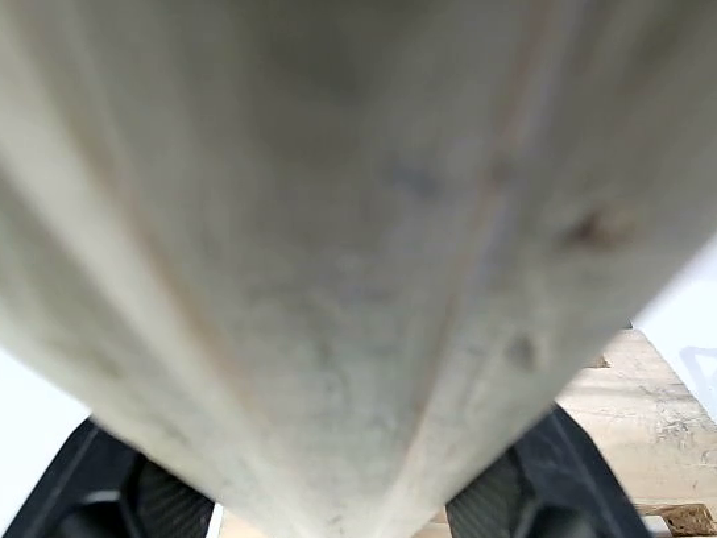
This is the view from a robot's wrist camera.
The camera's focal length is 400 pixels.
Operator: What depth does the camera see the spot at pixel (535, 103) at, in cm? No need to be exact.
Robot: About 4 centimeters from the camera.
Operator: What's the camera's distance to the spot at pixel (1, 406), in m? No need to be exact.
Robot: I'd say 0.22 meters.
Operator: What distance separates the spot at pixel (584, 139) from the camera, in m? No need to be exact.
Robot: Roughly 0.04 meters from the viewpoint.
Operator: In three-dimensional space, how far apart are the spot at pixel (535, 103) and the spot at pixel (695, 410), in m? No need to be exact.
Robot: Best guess: 0.20 meters.
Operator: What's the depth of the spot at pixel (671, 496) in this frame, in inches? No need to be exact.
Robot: The depth is 6 inches.
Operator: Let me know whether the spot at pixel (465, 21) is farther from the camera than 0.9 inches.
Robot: Yes
